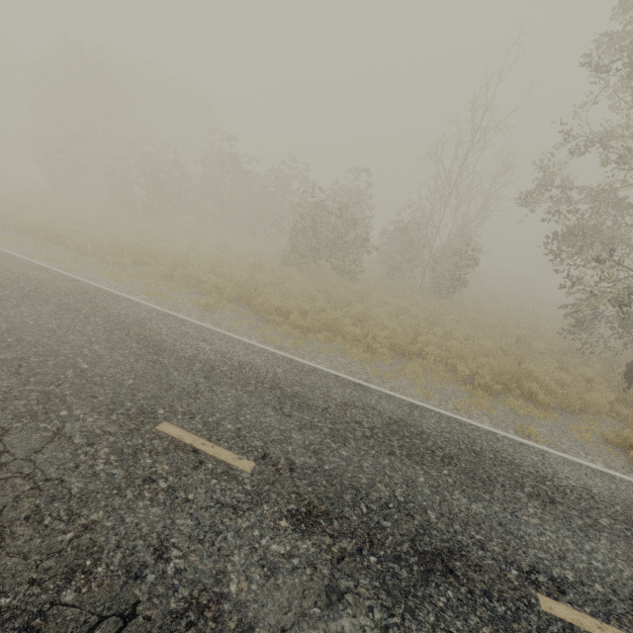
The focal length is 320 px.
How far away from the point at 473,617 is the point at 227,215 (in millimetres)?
27207

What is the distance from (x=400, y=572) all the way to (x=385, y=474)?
4.42 ft

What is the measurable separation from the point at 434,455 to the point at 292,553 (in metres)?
3.03

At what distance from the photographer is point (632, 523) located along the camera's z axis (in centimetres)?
488

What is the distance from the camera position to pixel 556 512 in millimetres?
4699

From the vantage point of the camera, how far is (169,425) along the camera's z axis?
4.54m

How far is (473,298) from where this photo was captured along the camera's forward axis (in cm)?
2225

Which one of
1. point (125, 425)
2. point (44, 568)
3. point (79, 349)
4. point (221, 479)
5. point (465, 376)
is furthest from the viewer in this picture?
point (465, 376)

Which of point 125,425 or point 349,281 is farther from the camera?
point 349,281

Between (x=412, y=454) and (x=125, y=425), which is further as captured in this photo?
(x=412, y=454)

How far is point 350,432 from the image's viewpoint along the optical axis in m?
5.36

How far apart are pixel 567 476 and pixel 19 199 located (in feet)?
89.0

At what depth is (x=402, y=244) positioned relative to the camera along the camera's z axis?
21797 millimetres

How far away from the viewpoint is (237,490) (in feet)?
12.5

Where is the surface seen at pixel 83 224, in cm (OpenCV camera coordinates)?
(-1184, -470, 1609)

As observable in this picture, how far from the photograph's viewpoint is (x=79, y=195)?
27.0 meters

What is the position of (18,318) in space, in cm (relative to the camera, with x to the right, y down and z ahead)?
(-595, 5, 632)

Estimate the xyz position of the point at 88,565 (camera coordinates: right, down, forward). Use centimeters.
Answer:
(-202, 221, 281)

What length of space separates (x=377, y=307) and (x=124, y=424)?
467 inches

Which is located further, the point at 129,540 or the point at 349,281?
the point at 349,281

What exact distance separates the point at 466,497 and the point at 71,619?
4.57 m

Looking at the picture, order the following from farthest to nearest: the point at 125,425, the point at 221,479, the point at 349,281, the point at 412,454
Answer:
1. the point at 349,281
2. the point at 412,454
3. the point at 125,425
4. the point at 221,479

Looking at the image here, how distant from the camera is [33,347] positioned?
5.54 metres
